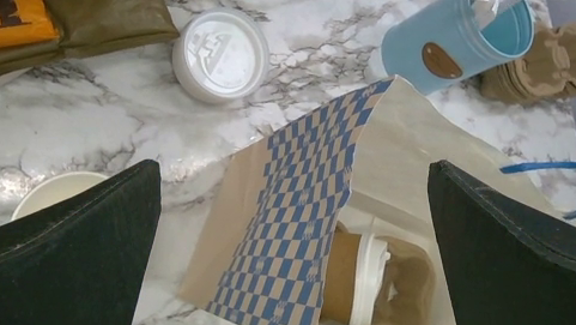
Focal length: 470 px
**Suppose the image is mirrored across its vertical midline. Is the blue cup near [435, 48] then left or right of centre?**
left

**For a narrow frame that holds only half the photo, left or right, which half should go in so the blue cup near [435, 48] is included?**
right

